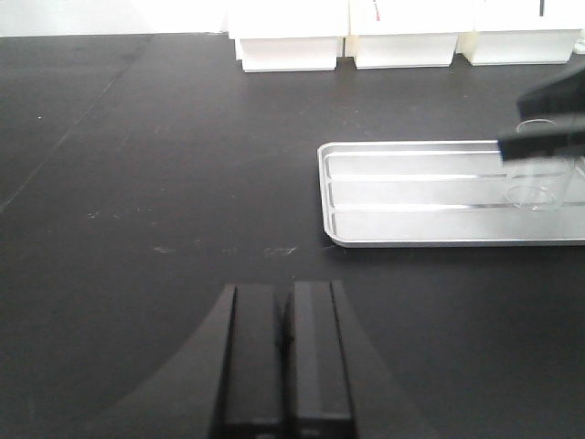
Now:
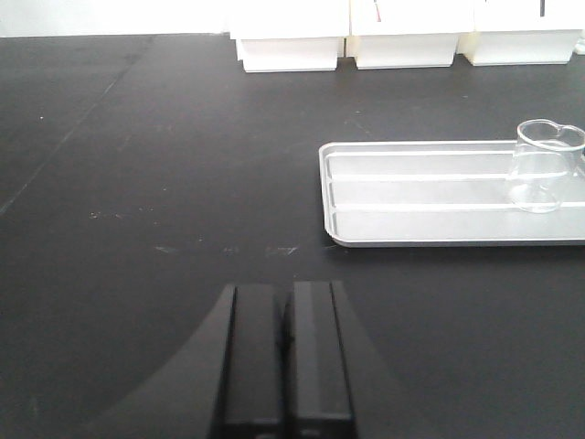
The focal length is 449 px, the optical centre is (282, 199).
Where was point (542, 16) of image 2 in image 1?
[541, 15]
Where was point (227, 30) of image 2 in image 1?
[226, 30]
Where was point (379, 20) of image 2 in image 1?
[378, 19]
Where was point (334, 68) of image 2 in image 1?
[333, 67]
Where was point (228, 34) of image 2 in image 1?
[226, 33]
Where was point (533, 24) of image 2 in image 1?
[532, 23]
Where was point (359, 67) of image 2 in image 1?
[358, 66]
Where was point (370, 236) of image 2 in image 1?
[369, 236]
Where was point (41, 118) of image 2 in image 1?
[39, 118]
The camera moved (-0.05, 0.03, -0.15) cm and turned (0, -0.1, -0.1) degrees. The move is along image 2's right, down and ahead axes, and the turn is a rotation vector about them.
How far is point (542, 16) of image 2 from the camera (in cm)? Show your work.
In image 1: (541, 15)
Lens distortion: small
With the camera's turn undone = (541, 15) rotated by (0, 0.1, 0.1) degrees = (542, 15)
Parallax in y = 15 - 16 = -1 px, too small to triangulate
Estimated depth ≈ 58.1 cm
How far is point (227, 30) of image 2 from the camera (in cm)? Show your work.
In image 1: (226, 30)
Lens distortion: small
With the camera's turn undone = (226, 30) rotated by (0, 0.1, 0.1) degrees = (227, 30)
Parallax in x = 227 - 227 = 0 px, too small to triangulate
Estimated depth ≈ 80.1 cm
